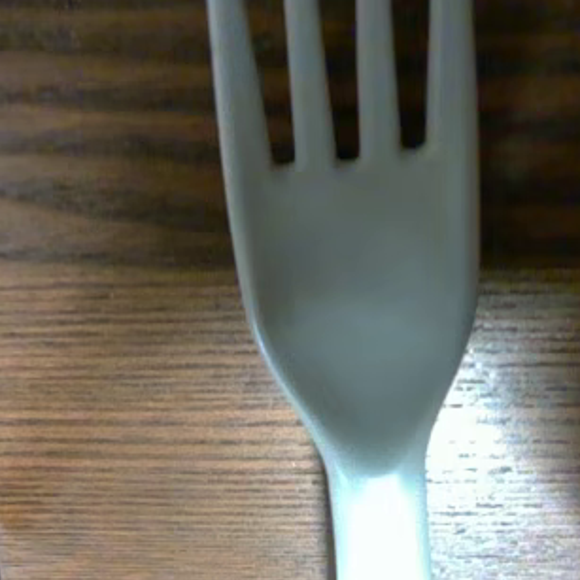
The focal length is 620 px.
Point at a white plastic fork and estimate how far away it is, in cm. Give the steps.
Position in the image: (356, 233)
Edges: (254, 333), (471, 324)
Size in pixels = sqrt((471 - 254)^2 + (333 - 324)^2) = 217 px
Actual size ≈ 2.4 cm
Distance from the camera = focal length * actual size / size in pixels = 620 * 2.4 / 217 = 6.9 cm
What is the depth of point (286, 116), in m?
0.06
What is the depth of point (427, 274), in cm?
6.4
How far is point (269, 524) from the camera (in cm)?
9.6
